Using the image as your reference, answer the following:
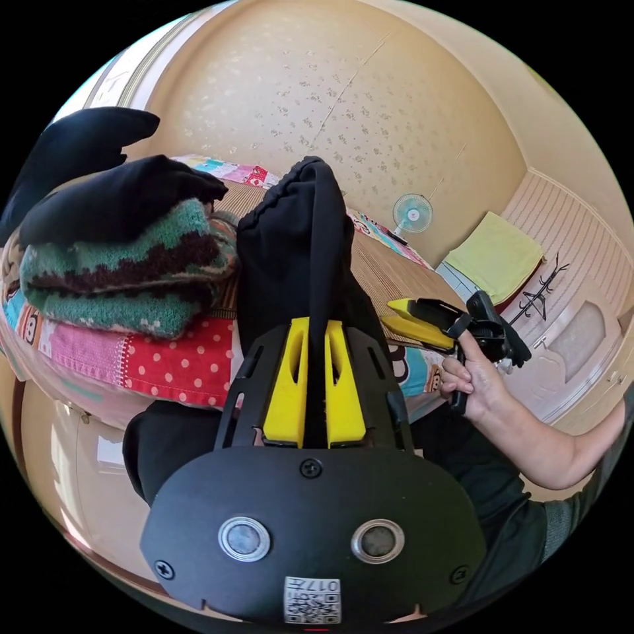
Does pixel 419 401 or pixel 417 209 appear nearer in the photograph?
pixel 419 401

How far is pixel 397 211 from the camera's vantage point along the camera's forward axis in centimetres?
217.0

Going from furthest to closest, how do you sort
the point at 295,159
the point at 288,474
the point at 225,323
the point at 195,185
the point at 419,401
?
1. the point at 295,159
2. the point at 419,401
3. the point at 225,323
4. the point at 195,185
5. the point at 288,474

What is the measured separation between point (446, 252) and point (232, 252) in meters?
3.801

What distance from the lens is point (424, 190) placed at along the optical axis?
202.0cm

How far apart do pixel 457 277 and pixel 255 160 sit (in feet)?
11.745

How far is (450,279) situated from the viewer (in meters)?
2.883

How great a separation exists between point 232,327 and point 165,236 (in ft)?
0.578

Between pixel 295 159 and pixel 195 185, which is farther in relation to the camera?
pixel 295 159

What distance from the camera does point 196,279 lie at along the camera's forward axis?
193 millimetres

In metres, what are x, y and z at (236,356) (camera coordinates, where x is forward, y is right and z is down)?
(0.266, -0.127, 0.050)

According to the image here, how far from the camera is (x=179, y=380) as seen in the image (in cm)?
20.8

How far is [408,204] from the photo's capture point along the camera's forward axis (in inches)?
80.08

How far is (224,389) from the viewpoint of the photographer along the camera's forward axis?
238 mm

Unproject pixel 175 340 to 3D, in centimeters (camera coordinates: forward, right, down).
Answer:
(22.4, -21.1, 2.5)

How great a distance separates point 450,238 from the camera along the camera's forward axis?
103.64 inches

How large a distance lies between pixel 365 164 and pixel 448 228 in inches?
71.02

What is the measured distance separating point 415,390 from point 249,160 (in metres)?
2.589

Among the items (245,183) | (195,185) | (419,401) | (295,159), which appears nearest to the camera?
(195,185)

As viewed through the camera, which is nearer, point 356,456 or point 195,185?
point 356,456

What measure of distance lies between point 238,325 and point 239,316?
0.015m

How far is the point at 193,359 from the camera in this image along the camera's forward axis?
22.9cm

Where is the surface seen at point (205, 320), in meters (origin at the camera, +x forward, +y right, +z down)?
(0.268, -0.185, -0.004)
